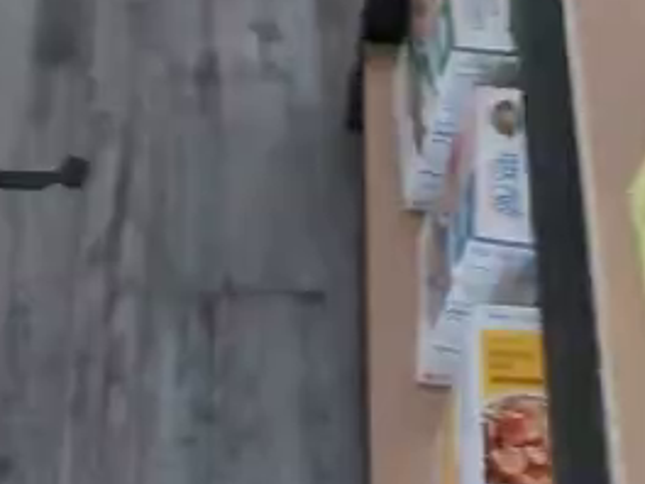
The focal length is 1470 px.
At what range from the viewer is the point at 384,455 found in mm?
1049

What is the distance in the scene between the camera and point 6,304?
1195 millimetres

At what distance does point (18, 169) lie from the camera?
127.4cm

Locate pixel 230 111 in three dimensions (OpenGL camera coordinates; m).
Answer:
(-0.079, 0.113, -1.316)

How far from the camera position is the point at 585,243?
1.316 feet

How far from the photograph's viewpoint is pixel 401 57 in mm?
1225

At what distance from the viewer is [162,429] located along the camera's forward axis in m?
1.134

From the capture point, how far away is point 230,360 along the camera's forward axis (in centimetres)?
117.0

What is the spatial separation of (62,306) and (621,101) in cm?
83.4

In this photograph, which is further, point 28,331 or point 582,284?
point 28,331

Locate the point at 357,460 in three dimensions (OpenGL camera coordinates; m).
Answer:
(0.026, -0.168, -1.124)

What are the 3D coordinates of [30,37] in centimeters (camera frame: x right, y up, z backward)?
(-25.5, 17.8, -135.6)

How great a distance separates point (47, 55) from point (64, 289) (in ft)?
0.813

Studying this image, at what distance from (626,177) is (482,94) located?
23.24 inches

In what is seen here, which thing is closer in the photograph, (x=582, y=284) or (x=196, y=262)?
(x=582, y=284)

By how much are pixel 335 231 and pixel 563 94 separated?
804mm

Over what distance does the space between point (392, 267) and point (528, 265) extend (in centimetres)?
22.4

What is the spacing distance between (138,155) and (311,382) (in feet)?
0.869

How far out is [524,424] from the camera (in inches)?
33.15

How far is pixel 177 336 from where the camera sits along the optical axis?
118.2 cm
